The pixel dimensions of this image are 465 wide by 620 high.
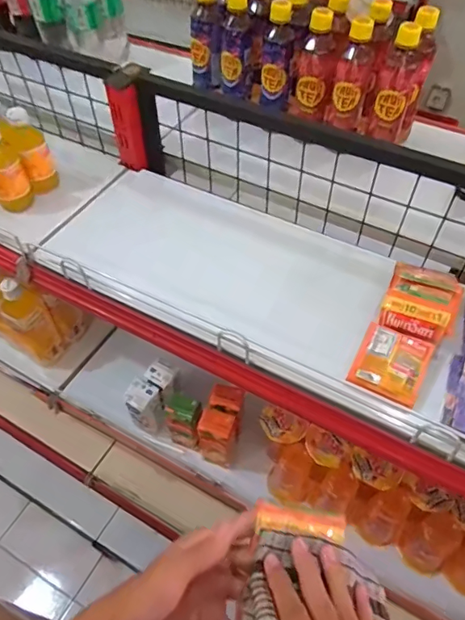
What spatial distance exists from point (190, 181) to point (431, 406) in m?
0.508

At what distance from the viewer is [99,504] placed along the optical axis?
1.433 metres

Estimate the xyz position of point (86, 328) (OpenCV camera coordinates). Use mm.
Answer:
(-288, 36, 938)

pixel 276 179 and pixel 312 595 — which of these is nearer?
pixel 312 595

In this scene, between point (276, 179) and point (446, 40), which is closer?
point (276, 179)

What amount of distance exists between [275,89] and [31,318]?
56.5cm

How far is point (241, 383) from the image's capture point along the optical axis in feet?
2.346

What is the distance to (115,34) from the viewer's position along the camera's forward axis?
96.8cm

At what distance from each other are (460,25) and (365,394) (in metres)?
2.234

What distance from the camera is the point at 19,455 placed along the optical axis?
1.492 metres

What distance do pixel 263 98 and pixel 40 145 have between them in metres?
0.380

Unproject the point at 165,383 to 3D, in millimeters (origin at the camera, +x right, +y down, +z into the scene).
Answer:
(-108, 120, 769)

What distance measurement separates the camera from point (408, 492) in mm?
642

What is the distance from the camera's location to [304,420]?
0.719 metres

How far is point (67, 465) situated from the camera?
1.241 metres

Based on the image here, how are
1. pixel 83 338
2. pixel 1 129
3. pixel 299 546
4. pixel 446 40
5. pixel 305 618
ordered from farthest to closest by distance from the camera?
pixel 446 40
pixel 83 338
pixel 1 129
pixel 299 546
pixel 305 618

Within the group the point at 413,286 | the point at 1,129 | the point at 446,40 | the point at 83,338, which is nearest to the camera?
the point at 413,286

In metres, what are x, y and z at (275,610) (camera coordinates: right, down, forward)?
(0.031, 0.215, 0.339)

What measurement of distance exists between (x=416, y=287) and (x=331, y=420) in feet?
0.774

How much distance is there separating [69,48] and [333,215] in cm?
66.8

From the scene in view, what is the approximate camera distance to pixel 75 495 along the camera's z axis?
4.770ft

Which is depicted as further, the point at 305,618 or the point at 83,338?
the point at 83,338

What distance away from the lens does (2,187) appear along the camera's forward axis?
69.3 cm
